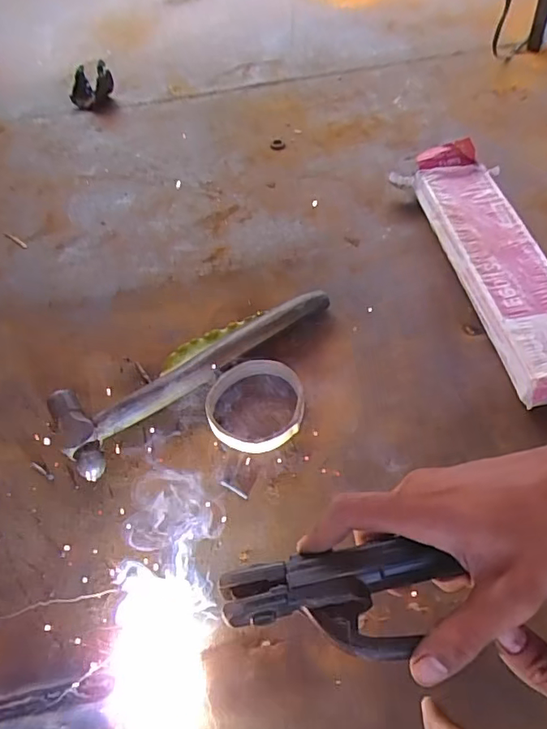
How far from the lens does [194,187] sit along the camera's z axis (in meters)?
0.668

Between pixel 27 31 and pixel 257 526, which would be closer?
pixel 257 526

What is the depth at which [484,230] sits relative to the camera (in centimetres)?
53.9

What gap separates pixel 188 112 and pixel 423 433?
1.979 feet

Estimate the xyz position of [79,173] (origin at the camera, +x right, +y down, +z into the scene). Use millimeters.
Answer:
(-265, -260, 702)

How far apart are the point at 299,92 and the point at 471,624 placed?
0.776 m

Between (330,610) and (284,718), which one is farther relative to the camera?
(284,718)

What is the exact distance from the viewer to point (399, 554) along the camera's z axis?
0.292 m

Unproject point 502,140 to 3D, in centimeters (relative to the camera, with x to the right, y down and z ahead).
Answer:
(31.2, -30.5, 70.3)

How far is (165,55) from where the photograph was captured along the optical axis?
90.1 cm

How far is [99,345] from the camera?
0.525 metres

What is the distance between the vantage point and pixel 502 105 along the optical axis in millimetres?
752

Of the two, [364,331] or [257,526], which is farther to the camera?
[364,331]

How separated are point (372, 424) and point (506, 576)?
21.5 centimetres

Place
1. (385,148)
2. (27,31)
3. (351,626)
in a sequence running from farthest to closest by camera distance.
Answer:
(27,31) → (385,148) → (351,626)

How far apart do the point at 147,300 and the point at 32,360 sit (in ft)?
0.431

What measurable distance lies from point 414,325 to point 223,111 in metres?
0.476

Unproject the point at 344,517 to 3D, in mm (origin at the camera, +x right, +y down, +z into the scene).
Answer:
(39, 84, 284)

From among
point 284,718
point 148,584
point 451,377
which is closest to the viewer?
point 284,718

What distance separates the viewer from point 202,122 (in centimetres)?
75.7

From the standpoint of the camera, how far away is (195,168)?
2.273 ft

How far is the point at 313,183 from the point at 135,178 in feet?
0.780

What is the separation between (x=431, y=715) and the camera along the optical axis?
0.291 meters
